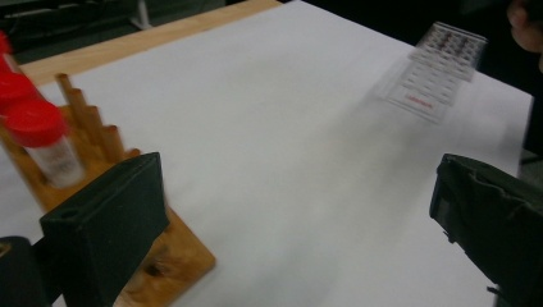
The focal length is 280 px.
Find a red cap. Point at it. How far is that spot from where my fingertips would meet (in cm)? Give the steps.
Where the fingertips would meet: pixel (295, 172), depth ≈ 11.4 cm
Red cap: pixel (35, 123), depth ≈ 12.2 cm
Forward = object depth - fingertip depth = 12.2 - 11.4 = 0.8 cm
Right of the fingertips ≈ -11.4 cm
Down from the fingertips ≈ -2.1 cm
Distance = sqrt(forward^2 + right^2 + down^2) = sqrt(0.8^2 + (-11.4)^2 + (-2.1)^2) = 11.6 cm
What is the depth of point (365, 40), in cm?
54.4
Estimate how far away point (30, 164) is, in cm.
15.7
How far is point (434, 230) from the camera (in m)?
0.26
